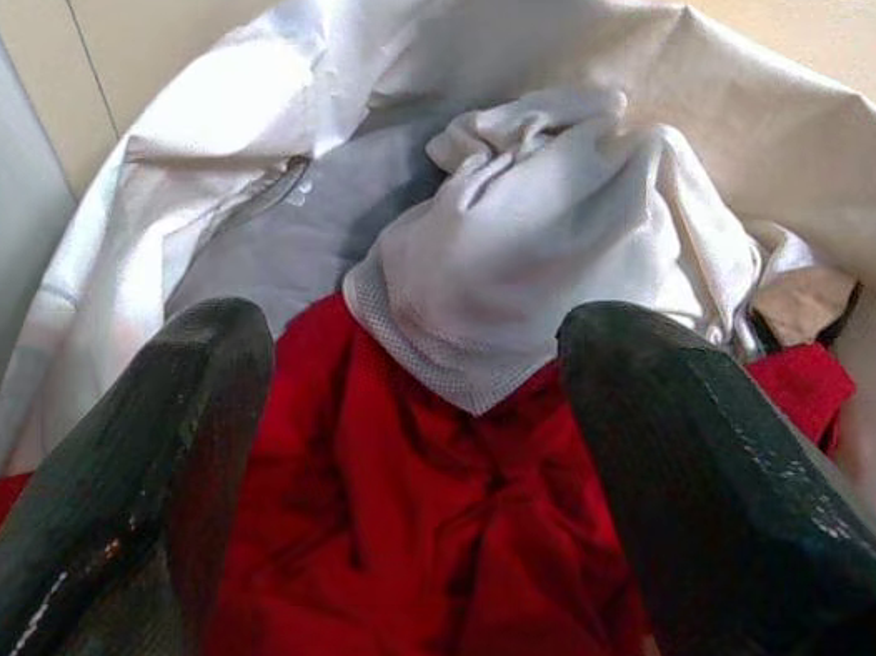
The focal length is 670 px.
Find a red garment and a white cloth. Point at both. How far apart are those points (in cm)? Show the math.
Red garment: pixel (403, 528), depth ≈ 26.9 cm
White cloth: pixel (560, 212), depth ≈ 27.7 cm
Difference in the image plane ≈ 14.3 cm
Depth difference = 27.7 − 26.9 = 0.8 cm
Straight-line distance = √(difference in the image plane² + depth difference²) = √(14.3² + 0.8²) = 14.3 cm
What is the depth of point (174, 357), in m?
0.07
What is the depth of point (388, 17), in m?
0.34
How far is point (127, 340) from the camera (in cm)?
29.1
